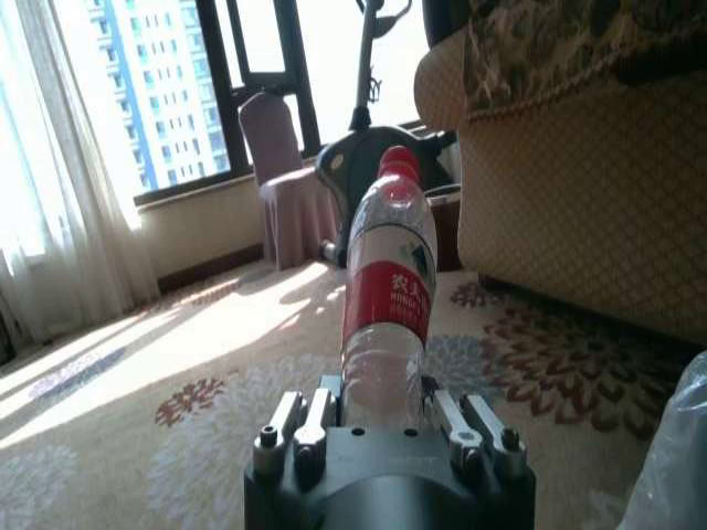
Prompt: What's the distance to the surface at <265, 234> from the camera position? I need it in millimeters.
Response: It's about 2555 mm away.

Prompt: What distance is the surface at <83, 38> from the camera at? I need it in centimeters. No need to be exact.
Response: Roughly 219 cm.

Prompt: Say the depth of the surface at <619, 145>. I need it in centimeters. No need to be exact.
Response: Estimated at 81 cm.

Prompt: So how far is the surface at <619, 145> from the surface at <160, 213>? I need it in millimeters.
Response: It's about 2590 mm.

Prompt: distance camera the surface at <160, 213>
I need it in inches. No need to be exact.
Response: Estimated at 98 in.

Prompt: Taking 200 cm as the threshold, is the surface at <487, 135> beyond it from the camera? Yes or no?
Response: no

